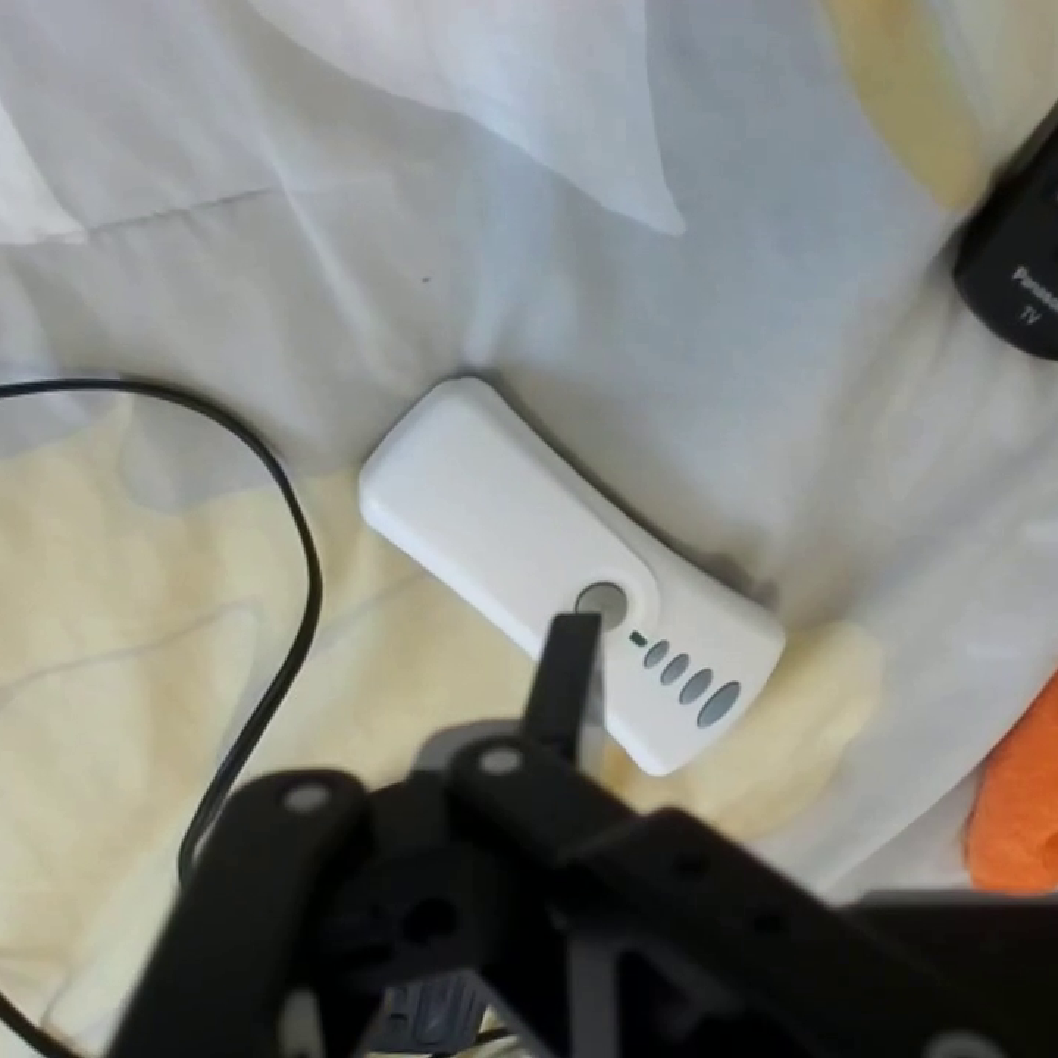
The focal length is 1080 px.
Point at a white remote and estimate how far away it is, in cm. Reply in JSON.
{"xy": [506, 506], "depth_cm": 28.2}
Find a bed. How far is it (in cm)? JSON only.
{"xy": [807, 368], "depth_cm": 30.1}
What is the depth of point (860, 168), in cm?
27.7
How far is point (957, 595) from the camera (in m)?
0.35
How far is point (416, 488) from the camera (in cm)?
27.7
